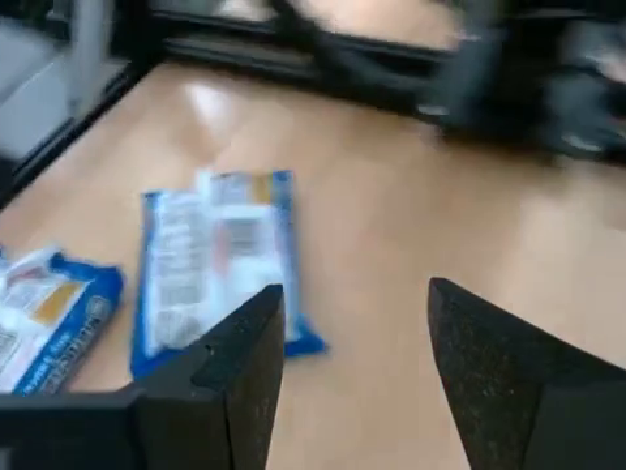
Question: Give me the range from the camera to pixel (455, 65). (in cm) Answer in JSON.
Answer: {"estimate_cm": 30.5}

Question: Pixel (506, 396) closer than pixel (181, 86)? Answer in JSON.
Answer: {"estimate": true}

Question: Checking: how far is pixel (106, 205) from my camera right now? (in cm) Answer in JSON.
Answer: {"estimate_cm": 34.2}

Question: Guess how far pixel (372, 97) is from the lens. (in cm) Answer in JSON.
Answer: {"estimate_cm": 36.6}

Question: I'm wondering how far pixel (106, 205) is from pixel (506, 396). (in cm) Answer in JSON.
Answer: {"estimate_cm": 34.2}

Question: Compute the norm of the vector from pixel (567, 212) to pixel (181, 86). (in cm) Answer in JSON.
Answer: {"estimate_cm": 36.3}

